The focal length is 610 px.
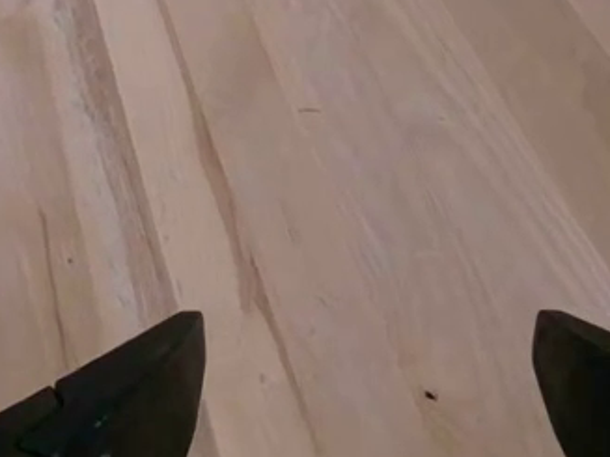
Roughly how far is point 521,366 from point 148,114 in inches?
9.67

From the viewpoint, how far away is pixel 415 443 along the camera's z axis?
248 millimetres

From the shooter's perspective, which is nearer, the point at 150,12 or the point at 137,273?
the point at 137,273

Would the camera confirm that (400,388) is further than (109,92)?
No

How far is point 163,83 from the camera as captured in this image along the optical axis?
360 mm

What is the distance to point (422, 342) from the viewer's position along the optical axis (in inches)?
10.19

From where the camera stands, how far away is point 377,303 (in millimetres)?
271

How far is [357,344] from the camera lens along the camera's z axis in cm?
26.9

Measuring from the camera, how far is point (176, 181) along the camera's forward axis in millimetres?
334

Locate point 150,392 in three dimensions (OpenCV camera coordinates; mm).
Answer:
(-21, 22, 80)

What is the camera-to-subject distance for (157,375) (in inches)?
3.27

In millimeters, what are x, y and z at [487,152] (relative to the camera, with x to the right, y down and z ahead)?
(83, -35, 273)

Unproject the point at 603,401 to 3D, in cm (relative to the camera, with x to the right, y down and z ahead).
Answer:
(4.2, 2.4, 8.4)

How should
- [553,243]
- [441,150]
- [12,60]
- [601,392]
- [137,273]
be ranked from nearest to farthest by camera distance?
[601,392] → [553,243] → [441,150] → [137,273] → [12,60]

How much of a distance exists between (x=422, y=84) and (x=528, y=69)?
0.161 feet

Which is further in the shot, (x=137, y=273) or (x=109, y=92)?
(x=109, y=92)

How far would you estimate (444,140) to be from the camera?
0.928 ft

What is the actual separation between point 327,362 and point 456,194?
9.5cm

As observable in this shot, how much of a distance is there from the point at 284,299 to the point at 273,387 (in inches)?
1.61

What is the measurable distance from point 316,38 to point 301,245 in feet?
0.383

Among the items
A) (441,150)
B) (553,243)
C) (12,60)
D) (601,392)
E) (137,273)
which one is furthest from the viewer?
(12,60)

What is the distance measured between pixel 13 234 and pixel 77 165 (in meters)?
0.058

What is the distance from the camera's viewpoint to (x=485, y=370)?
246 millimetres
